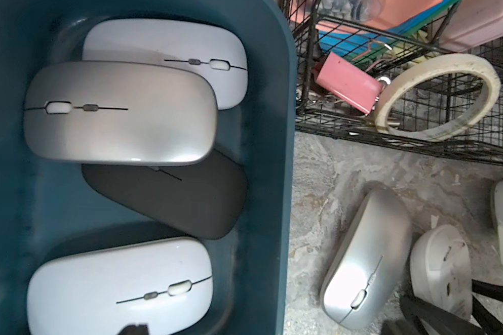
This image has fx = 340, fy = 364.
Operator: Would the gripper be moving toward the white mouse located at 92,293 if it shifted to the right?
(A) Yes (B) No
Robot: (B)
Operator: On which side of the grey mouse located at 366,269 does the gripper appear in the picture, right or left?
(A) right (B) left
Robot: (B)
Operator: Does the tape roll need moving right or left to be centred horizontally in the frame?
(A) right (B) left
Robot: (B)
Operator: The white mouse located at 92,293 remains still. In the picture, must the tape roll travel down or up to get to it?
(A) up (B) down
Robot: (B)
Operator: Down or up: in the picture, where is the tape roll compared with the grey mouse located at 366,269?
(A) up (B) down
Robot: (A)
